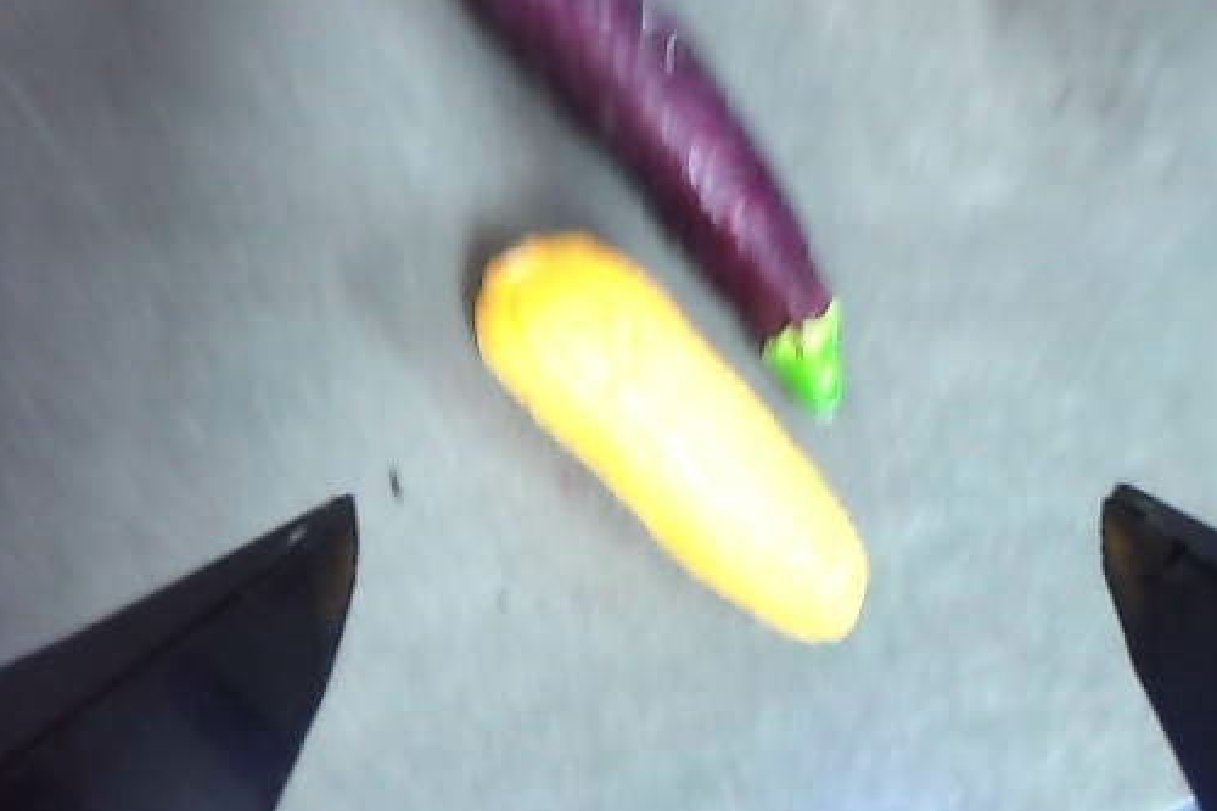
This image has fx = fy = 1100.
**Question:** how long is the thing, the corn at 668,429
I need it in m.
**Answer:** Estimated 0.132 m.

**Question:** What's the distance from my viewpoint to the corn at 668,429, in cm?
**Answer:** 26.2 cm.

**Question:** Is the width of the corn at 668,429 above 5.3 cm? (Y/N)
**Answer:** N

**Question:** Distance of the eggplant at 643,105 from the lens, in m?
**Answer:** It's about 0.283 m away.

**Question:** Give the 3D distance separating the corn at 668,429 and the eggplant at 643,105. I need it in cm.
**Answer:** Best guess: 8.4 cm.

